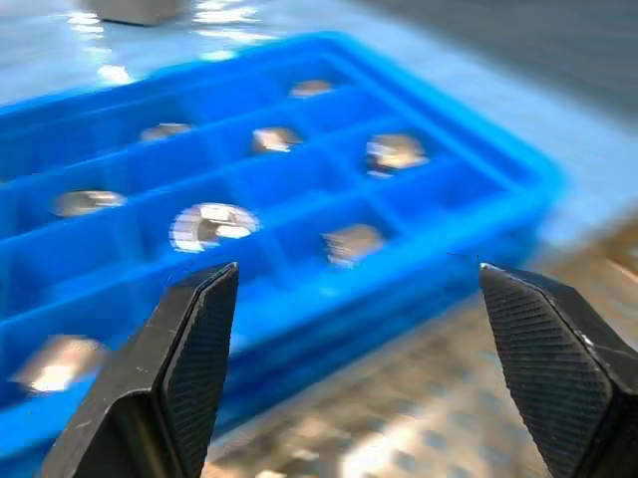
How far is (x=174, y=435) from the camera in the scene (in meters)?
0.061

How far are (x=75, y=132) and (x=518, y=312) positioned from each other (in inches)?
10.41

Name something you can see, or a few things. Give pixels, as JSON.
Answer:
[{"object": "blue tray", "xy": [478, 250]}]

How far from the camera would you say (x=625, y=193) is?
0.738 ft

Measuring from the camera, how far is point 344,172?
210mm

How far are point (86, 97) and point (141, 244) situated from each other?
0.113 metres

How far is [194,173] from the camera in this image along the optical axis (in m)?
0.234

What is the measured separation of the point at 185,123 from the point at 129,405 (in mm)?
242

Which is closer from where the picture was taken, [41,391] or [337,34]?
[41,391]

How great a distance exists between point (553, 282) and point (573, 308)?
0.41 inches

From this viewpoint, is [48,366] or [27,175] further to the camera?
[27,175]

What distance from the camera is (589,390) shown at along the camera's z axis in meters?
0.062

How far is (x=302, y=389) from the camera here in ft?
0.511

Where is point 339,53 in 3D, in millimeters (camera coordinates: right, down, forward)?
(19, -133, 279)

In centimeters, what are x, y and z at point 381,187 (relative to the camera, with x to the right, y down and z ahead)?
(3.3, -2.5, 19.1)

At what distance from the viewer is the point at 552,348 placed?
7.2 cm

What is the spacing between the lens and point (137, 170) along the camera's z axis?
0.221 m

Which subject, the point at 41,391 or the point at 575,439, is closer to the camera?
the point at 575,439
